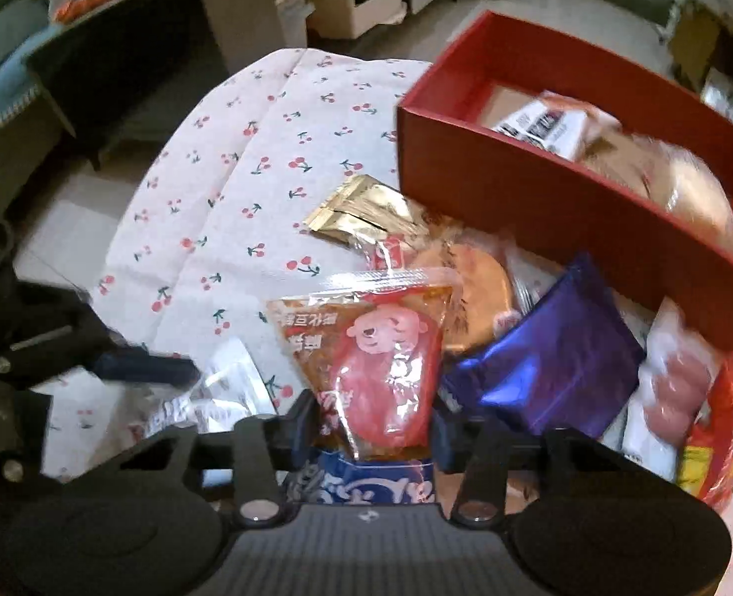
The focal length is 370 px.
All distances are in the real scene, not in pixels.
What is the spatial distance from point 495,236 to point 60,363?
0.723 feet

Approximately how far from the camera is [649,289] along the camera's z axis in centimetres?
16.1

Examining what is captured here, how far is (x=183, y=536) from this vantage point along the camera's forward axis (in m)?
0.043

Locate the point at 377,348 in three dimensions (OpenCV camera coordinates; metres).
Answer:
(0.004, 0.017, 0.124)

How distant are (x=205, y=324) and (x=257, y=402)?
5.6 centimetres

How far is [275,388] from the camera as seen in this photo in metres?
0.170

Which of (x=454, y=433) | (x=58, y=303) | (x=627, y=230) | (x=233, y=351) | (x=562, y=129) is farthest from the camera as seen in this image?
(x=562, y=129)

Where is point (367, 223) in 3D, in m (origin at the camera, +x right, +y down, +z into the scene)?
(0.000, -0.041, 0.201)

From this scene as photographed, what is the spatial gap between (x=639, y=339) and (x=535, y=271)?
75mm

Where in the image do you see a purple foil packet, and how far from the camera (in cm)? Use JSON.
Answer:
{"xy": [549, 361], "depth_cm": 13.5}

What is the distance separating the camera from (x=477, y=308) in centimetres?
15.5

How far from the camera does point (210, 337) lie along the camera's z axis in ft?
0.607

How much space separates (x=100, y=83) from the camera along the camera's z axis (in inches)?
17.31

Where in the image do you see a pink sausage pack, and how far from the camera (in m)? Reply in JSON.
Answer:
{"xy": [678, 386], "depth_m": 0.138}

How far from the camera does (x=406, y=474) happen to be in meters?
0.111

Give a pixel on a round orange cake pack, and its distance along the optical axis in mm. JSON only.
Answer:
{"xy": [479, 287], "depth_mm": 159}

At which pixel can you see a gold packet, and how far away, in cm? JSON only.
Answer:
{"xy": [359, 213], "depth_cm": 20.5}

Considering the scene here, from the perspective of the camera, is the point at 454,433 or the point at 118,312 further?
the point at 118,312

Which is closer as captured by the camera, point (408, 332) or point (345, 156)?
point (408, 332)

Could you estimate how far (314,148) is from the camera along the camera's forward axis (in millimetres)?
247

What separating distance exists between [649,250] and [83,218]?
0.970 m
